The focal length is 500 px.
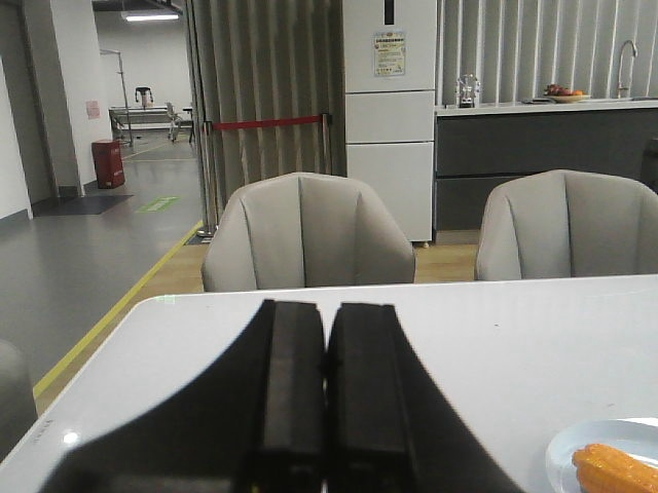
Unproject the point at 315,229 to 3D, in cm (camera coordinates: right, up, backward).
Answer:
(-3.7, -1.4, -125.1)

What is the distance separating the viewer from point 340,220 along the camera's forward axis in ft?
4.05

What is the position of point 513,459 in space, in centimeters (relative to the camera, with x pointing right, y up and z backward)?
(18.8, -24.2, -52.2)

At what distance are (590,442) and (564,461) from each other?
4.7 cm

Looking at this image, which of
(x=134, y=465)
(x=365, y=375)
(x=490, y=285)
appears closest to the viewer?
(x=134, y=465)

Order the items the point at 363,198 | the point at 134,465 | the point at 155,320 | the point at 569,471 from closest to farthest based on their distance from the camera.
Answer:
1. the point at 134,465
2. the point at 569,471
3. the point at 155,320
4. the point at 363,198

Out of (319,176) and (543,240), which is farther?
(319,176)

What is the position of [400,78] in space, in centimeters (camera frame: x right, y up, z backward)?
(45.0, 92.8, -322.7)

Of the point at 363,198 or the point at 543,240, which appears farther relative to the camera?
the point at 363,198

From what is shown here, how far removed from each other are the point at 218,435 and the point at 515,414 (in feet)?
1.97

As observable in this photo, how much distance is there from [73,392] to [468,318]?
588mm

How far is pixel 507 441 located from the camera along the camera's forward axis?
1.799ft

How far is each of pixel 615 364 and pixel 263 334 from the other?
724mm

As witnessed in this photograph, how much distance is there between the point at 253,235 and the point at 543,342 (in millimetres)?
693

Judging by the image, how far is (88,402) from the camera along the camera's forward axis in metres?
0.65

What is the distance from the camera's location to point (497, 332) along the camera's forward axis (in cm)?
78.1

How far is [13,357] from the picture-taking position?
773 mm

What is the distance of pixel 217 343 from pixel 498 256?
0.62m

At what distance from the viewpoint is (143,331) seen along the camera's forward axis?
2.722ft

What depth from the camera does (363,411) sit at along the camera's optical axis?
0.258ft

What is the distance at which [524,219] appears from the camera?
114.2 cm

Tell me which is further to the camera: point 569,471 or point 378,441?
point 569,471

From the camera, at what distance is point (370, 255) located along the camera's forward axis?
120.0 centimetres
